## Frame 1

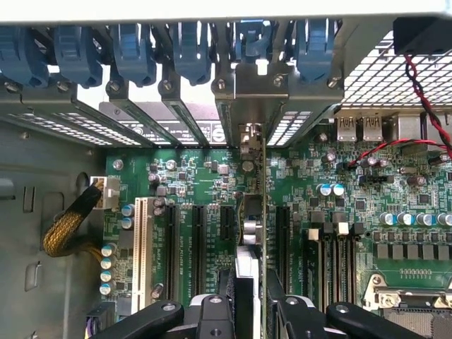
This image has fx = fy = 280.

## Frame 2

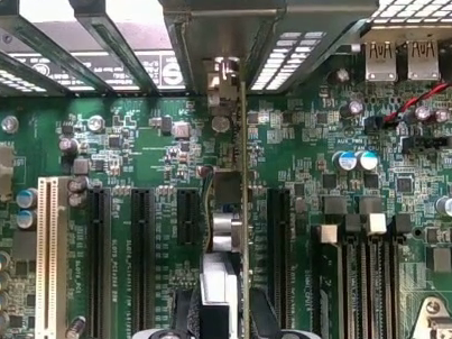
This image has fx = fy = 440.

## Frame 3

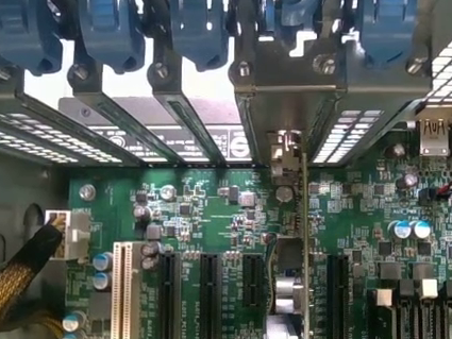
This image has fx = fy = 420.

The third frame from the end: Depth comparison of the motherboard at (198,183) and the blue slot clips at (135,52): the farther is the motherboard.
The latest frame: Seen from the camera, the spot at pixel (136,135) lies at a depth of 15.6 cm.
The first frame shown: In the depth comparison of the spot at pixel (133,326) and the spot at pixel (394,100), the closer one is the spot at pixel (133,326).
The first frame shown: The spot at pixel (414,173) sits 20.4 cm from the camera.
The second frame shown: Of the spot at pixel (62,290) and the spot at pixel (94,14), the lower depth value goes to the spot at pixel (94,14).
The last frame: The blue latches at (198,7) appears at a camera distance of 9.1 cm.
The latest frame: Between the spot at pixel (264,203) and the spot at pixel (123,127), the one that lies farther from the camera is the spot at pixel (264,203).
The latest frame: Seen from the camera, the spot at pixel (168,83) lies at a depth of 10.7 cm.
